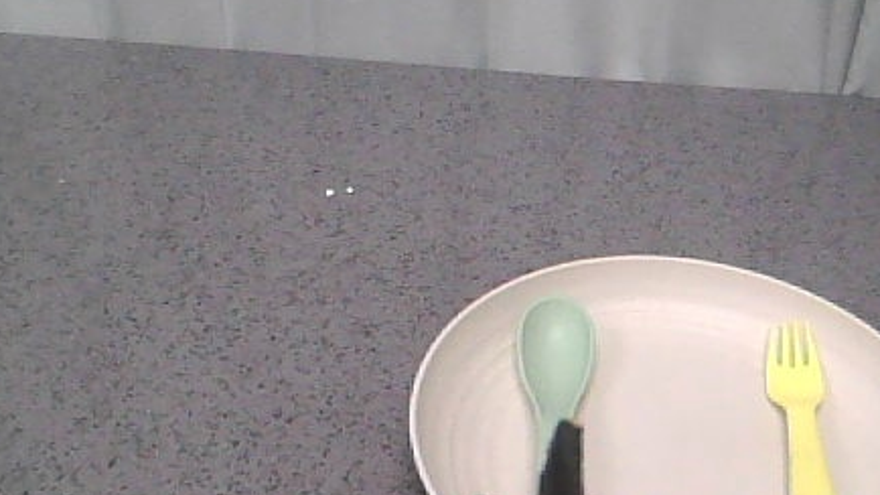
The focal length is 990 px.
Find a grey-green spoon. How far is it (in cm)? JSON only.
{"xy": [556, 331], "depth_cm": 45.3}
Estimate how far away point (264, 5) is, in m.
0.69
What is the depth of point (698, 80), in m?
0.72
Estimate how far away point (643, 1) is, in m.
0.69
